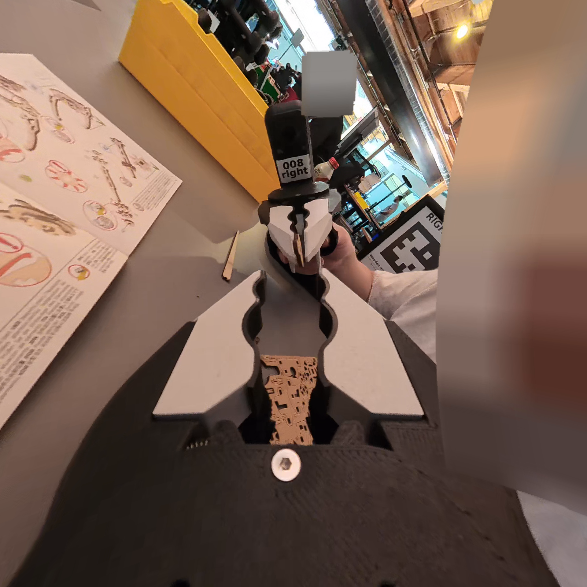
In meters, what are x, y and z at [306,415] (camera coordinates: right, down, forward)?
(0.012, 0.113, 0.229)

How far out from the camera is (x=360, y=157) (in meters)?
2.35

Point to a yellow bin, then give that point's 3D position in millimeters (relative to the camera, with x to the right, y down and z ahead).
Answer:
[193,82], at (-138, -292, 342)

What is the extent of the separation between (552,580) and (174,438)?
7.4 centimetres

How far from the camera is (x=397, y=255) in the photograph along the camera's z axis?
81.7cm

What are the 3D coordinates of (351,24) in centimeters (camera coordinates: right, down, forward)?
(106.2, -494.8, 453.7)

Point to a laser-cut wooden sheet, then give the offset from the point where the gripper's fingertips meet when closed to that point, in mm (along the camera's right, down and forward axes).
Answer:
(290, 400), offset (-2, 112, 71)

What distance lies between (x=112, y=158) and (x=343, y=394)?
10.74 inches

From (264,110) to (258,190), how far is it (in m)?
0.23

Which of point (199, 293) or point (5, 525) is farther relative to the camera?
point (199, 293)

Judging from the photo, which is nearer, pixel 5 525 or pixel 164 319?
pixel 5 525

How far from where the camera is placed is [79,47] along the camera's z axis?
276mm

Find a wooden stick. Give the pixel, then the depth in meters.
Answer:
[231,256], 0.277 meters

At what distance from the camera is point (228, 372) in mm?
74

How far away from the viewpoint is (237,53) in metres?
0.84

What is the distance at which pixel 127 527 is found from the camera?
0.04 metres

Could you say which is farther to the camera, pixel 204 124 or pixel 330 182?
pixel 330 182

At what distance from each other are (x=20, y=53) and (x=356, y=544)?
0.37 metres

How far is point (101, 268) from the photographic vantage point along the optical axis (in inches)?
5.41

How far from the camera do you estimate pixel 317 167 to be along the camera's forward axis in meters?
0.85
